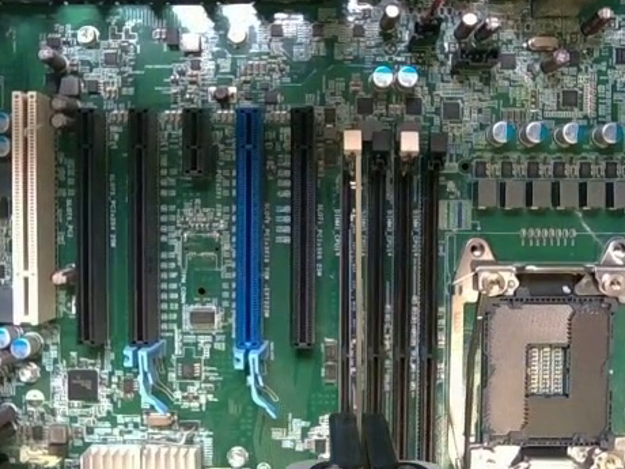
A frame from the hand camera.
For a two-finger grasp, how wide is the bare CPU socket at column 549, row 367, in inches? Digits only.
1.9

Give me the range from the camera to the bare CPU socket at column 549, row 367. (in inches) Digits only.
8.2

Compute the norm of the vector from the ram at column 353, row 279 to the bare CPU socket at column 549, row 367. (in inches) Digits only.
3.3

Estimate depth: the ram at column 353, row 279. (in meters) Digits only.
0.208

